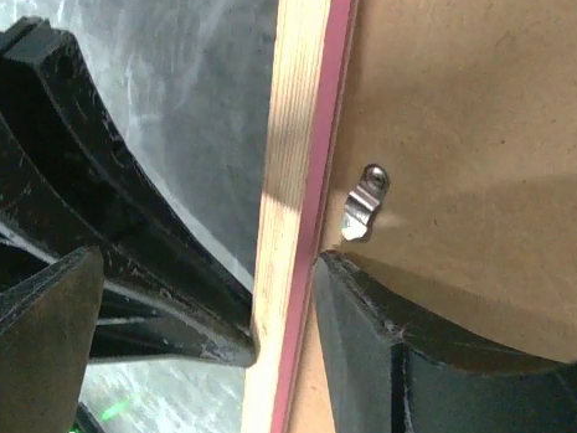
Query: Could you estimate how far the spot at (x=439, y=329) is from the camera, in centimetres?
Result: 9.1
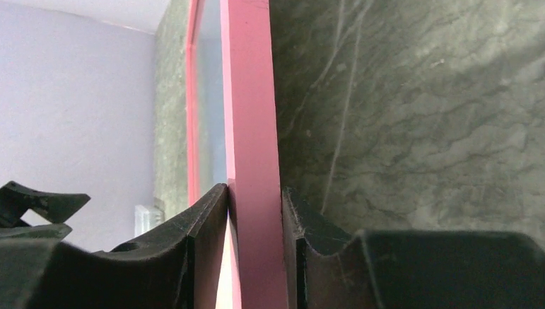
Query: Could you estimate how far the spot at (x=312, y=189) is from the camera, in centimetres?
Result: 22.9
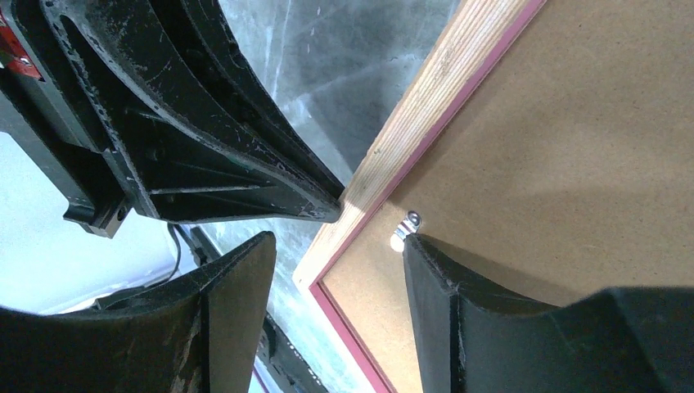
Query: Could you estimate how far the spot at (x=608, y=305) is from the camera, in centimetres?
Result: 3.5
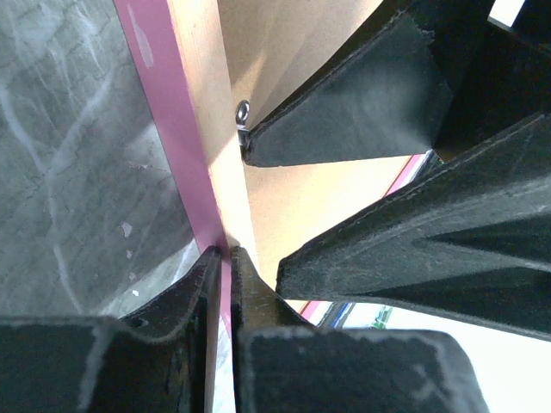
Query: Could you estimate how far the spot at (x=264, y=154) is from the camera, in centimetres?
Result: 13.6
